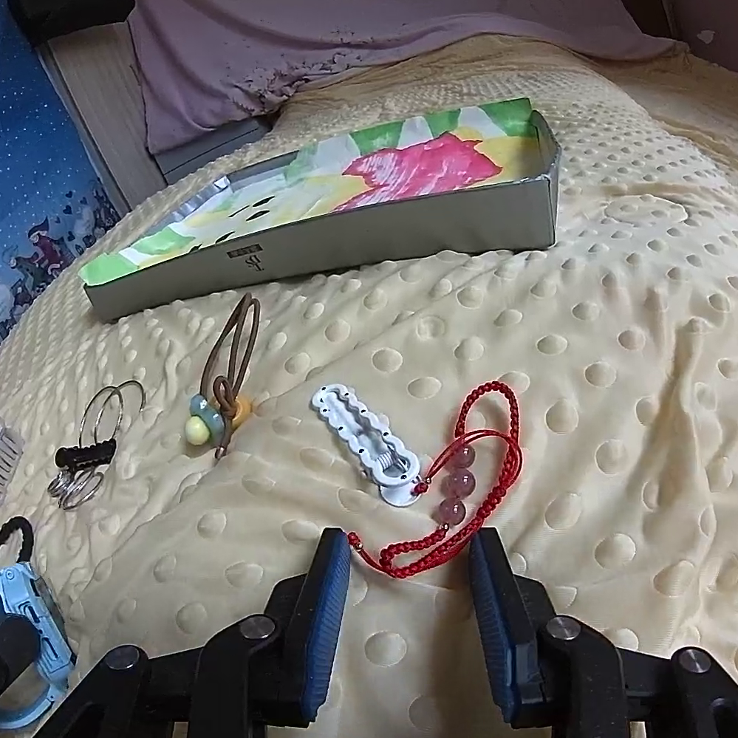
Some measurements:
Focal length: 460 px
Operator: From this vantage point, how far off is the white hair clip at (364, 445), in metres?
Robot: 0.136 m
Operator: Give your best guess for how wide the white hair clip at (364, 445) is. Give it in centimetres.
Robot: 1.4 cm
